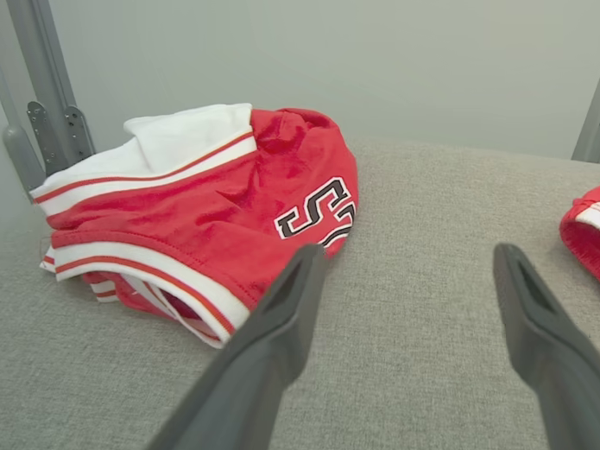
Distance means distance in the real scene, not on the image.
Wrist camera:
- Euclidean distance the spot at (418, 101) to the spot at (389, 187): 457 mm
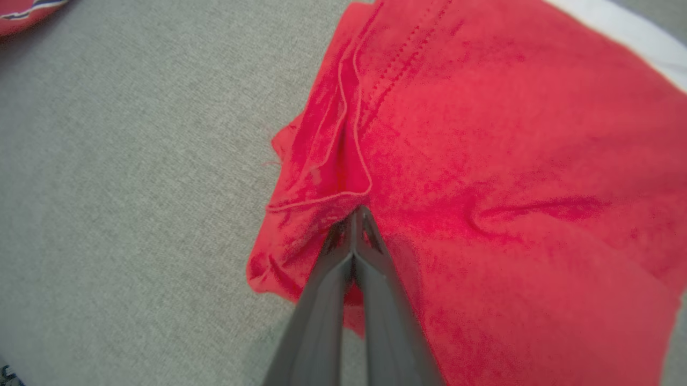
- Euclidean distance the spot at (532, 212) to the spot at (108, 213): 218 mm
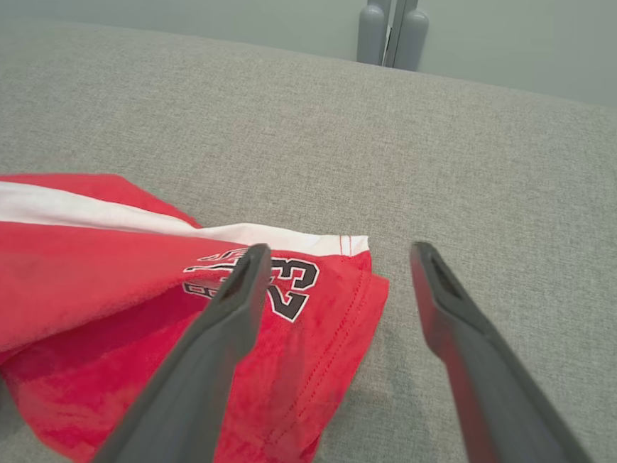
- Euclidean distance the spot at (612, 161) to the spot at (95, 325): 369 mm
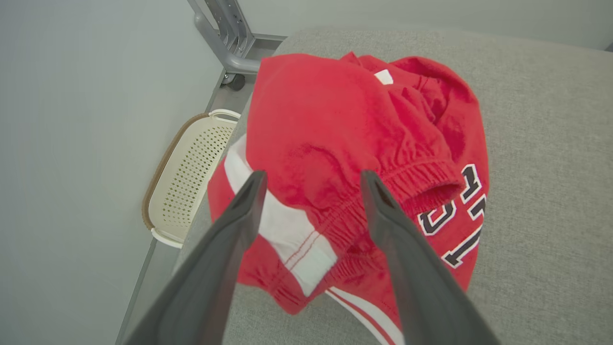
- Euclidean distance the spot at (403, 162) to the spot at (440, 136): 34 mm
